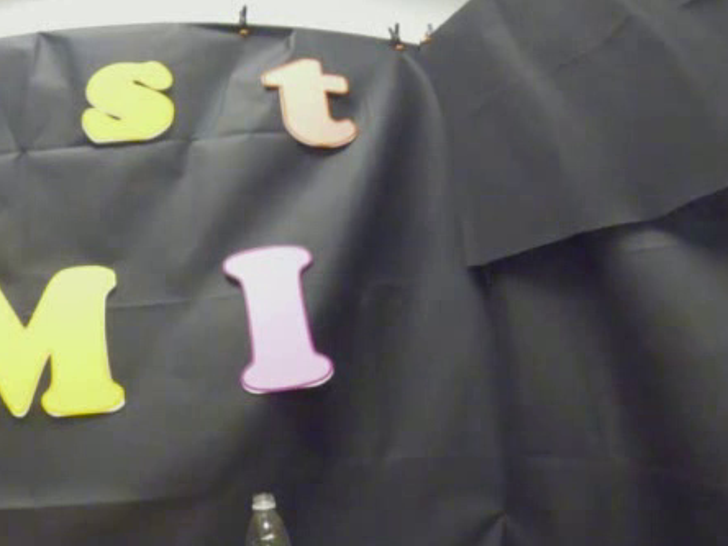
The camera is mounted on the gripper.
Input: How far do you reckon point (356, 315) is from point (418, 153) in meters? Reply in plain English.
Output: A string stretched from point (356, 315) to point (418, 153) would measure 0.499m.
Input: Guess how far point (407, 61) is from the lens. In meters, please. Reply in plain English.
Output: Measured from the camera, point (407, 61) is 1.394m away.
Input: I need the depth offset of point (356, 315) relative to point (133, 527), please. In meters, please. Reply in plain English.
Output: The additional distance from the camera to point (356, 315), beyond point (133, 527), is 0.303m.
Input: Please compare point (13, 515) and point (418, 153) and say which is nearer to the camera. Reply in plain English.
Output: Looking at point (13, 515) and point (418, 153), what sits nearer the lens is point (13, 515).
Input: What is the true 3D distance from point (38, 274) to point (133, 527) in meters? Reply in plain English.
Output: As the crow flies, point (38, 274) to point (133, 527) is 0.567m.
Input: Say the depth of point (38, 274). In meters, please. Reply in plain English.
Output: The distance from the camera to point (38, 274) is 0.861m.
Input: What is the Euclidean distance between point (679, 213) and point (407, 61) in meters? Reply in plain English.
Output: Going straight from point (679, 213) to point (407, 61) covers 0.912m.
